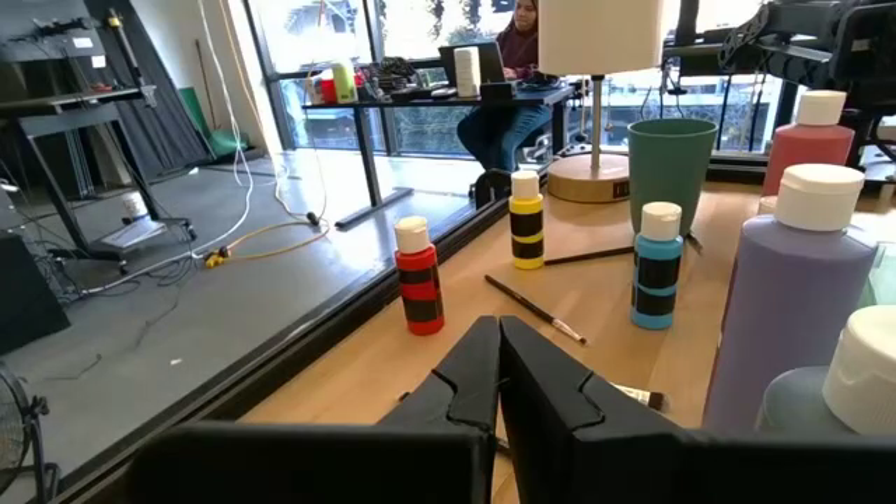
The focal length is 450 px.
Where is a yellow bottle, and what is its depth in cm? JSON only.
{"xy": [527, 217], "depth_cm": 45.1}
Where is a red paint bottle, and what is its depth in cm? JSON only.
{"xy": [415, 256], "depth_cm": 36.1}
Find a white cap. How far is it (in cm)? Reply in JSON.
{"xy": [819, 191], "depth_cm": 18.2}
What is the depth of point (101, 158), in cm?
374.3
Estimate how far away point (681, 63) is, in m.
1.062
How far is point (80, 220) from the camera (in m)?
3.365
